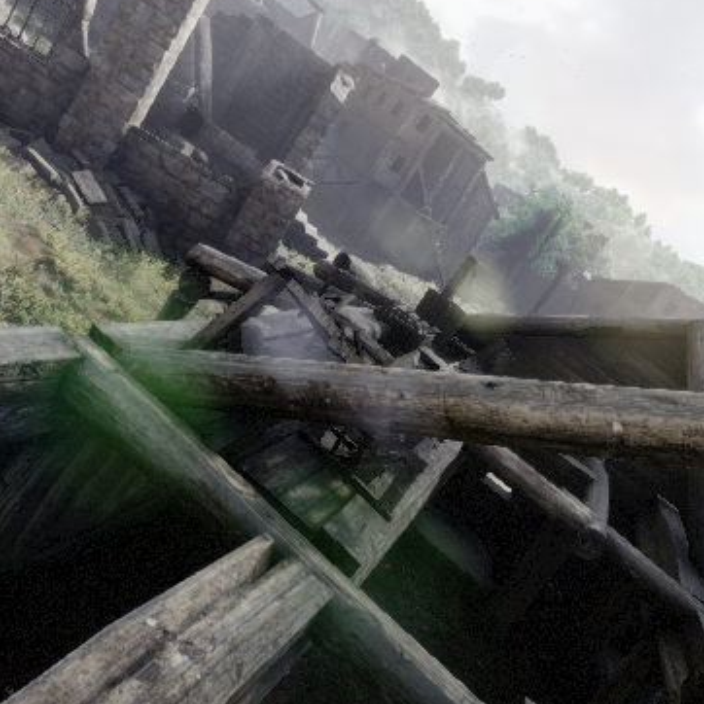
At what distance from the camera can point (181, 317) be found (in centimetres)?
1044

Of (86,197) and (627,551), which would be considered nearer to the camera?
(627,551)

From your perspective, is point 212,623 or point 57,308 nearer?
point 212,623

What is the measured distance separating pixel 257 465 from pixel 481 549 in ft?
29.7

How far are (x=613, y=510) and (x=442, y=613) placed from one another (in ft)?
14.3

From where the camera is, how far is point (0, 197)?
1239 cm

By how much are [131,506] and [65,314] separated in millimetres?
4582

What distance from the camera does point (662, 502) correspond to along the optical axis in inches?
461

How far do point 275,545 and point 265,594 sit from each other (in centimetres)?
48

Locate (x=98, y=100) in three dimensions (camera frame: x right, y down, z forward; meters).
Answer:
(-6.20, -6.25, 15.53)

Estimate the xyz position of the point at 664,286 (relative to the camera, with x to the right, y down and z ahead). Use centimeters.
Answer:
(2357, -495, 4485)

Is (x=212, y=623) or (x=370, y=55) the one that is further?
(x=370, y=55)

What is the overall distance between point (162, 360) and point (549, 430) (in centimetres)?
284

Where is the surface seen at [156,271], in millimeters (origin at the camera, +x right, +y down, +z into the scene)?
(-4471, -1916, 14749)

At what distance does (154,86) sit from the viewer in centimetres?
1600

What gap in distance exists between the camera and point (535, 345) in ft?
41.9

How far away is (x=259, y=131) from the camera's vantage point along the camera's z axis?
3430 cm

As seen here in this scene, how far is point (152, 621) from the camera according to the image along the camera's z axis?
323 centimetres

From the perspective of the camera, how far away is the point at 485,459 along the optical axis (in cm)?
864

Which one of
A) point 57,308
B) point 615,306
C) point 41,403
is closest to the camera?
point 41,403

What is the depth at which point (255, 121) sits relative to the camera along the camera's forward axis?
34.1 m

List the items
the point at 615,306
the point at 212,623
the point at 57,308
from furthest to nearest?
the point at 615,306
the point at 57,308
the point at 212,623

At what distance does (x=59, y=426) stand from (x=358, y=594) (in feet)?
8.64
